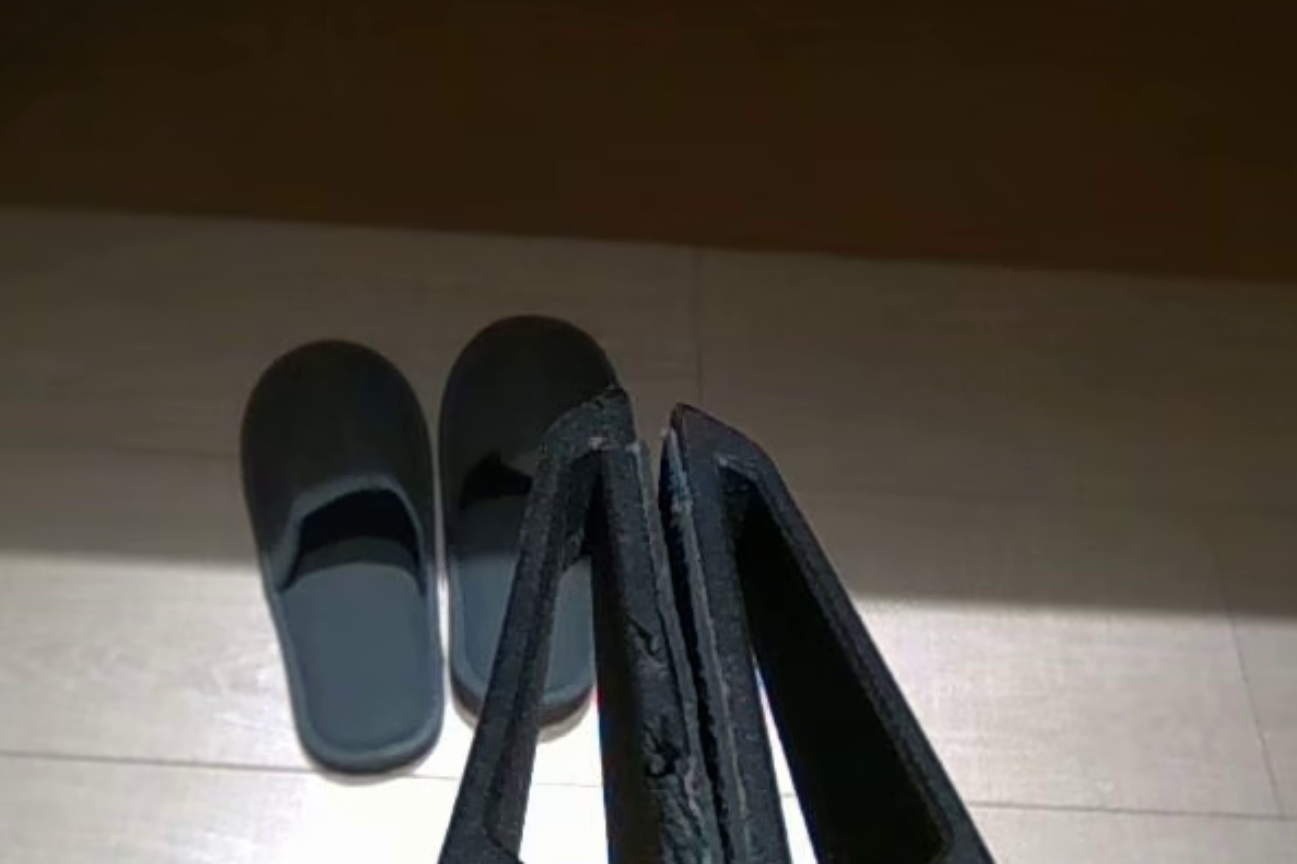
Grasp planning: width of the slipper at (335, 429)? (in cm) No need to be exact.
10 centimetres.
